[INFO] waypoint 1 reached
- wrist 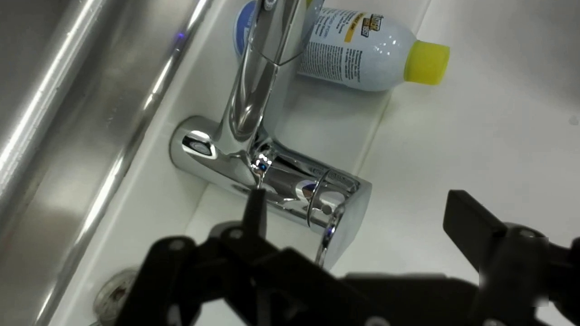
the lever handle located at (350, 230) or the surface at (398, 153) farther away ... the surface at (398, 153)
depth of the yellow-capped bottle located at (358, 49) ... 272 mm
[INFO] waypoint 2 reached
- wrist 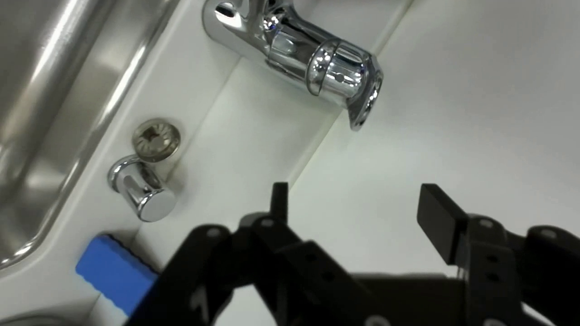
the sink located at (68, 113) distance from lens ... 386 mm
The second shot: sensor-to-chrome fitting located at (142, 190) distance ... 353 mm
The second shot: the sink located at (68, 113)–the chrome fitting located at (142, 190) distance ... 138 mm
